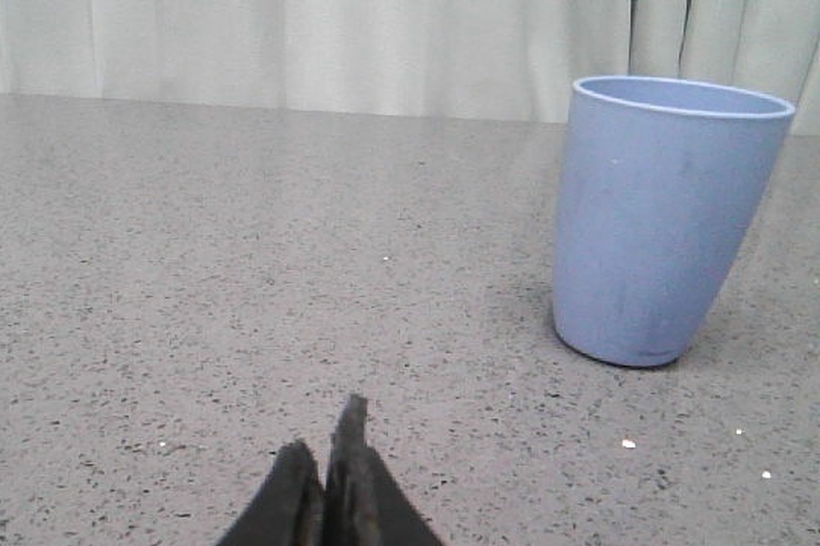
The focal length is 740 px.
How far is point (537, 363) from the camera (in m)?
0.310
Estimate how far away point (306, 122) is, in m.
0.705
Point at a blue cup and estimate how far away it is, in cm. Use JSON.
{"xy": [661, 220], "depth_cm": 27.0}
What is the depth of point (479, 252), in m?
0.423
